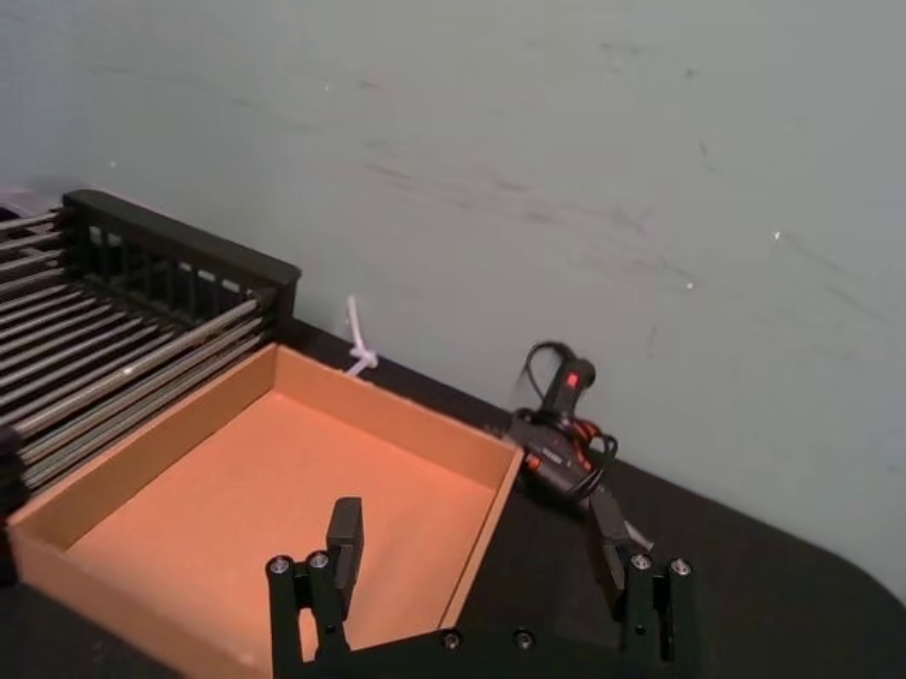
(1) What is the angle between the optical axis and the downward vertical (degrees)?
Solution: 61
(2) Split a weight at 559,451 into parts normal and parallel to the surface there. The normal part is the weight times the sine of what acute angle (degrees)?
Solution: 62
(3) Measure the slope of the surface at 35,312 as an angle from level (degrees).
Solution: 3
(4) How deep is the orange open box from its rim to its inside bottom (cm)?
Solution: 3.8
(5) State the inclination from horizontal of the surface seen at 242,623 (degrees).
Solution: 1
